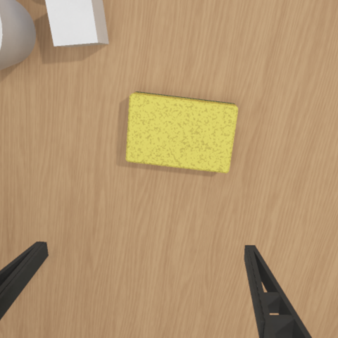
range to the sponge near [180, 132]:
356mm
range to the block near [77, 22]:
322mm
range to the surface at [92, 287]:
449mm
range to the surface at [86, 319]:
464mm
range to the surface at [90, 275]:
444mm
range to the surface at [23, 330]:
478mm
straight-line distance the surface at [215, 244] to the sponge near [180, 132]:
146mm
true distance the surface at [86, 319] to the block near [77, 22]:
348mm
